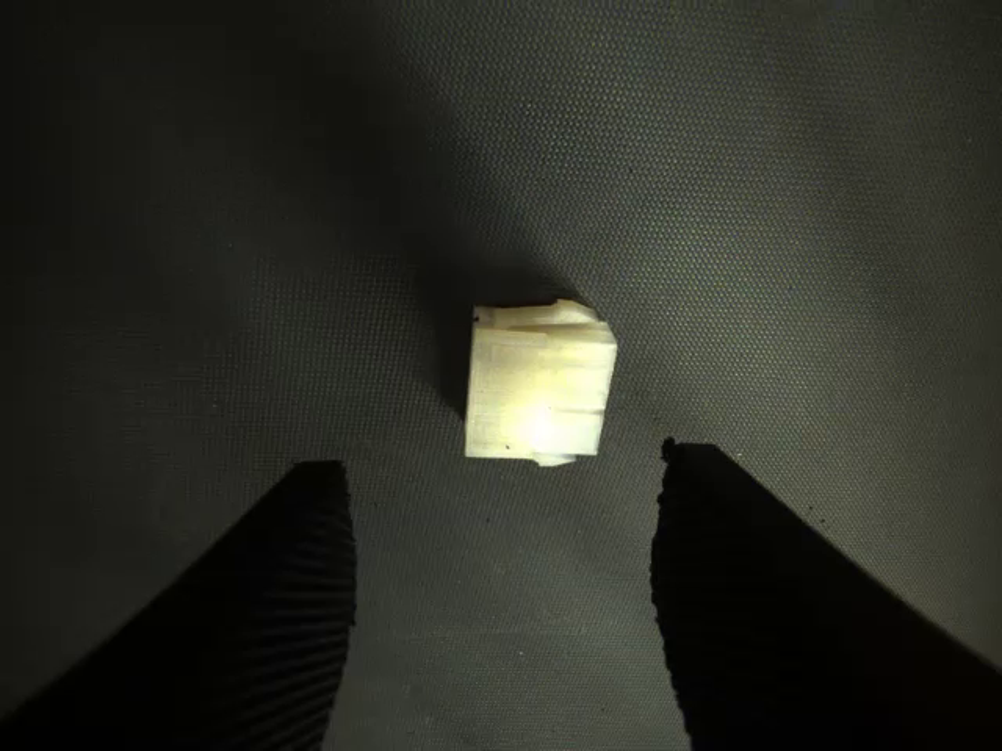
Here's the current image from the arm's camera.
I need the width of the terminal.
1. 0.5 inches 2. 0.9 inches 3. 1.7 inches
2. 0.9 inches
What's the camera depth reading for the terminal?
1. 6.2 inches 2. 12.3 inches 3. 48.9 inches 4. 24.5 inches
1. 6.2 inches
